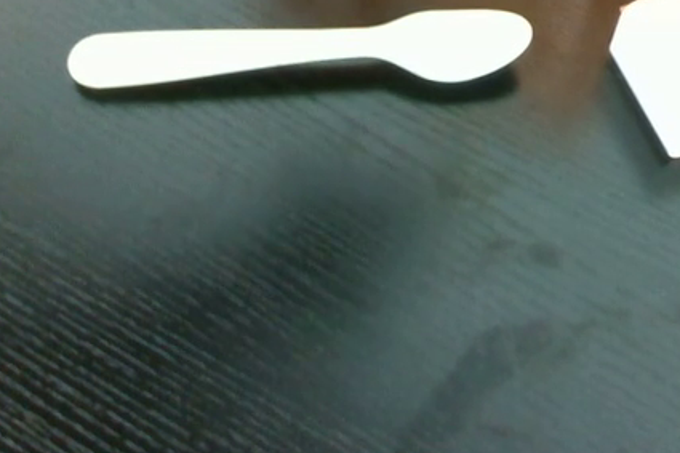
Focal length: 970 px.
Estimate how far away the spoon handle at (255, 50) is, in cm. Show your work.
Actual size ~ 10.5 cm
Edges: (67, 64), (375, 42)
Apparent size = sqrt((375 - 67)**2 + (64 - 42)**2) = 309 px
Distance = focal length * actual size / apparent size = 970 * 10.5 / 309 = 33.0 cm
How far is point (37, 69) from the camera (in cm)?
33.4
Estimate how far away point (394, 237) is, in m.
0.315
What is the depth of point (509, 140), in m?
0.344
